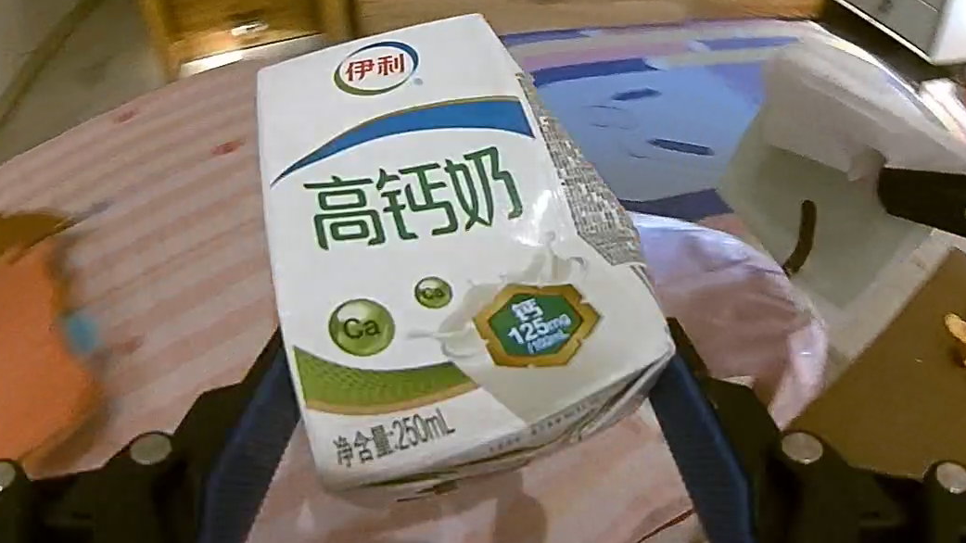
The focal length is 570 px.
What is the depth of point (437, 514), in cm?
18.5
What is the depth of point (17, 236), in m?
0.254
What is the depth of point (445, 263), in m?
0.101
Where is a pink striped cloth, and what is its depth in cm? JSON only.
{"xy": [182, 199], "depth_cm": 32.2}
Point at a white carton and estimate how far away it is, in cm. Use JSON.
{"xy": [451, 255], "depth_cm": 10.2}
